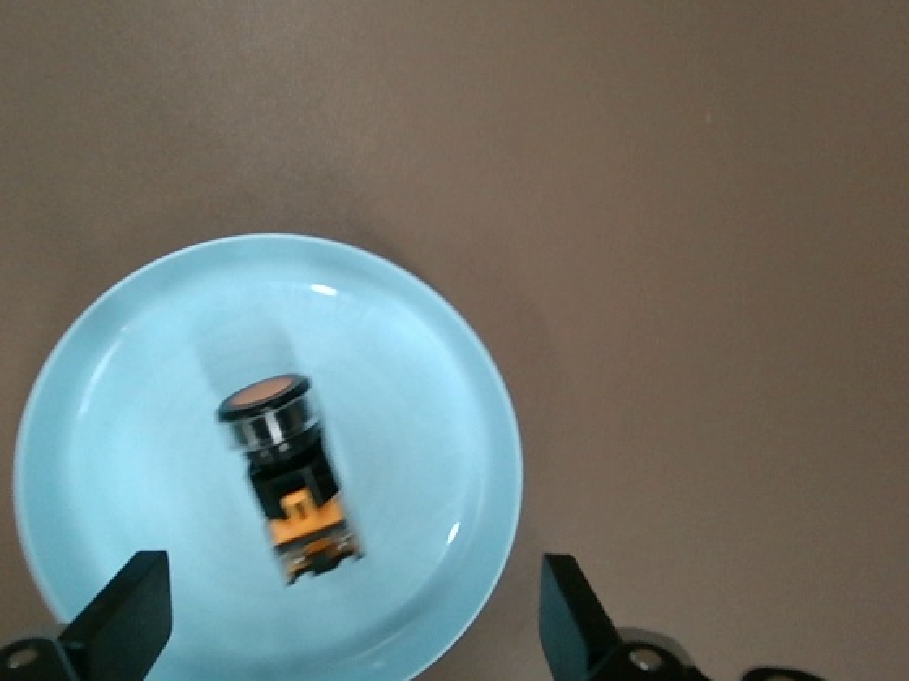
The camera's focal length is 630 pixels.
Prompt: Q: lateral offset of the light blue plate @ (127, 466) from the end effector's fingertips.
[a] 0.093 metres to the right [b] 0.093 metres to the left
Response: b

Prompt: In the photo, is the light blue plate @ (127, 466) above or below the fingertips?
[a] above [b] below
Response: a

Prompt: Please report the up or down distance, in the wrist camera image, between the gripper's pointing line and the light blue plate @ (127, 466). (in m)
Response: 0.011 metres up

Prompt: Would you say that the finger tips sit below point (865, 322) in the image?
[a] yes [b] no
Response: a

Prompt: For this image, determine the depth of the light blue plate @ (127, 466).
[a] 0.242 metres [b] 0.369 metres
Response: a

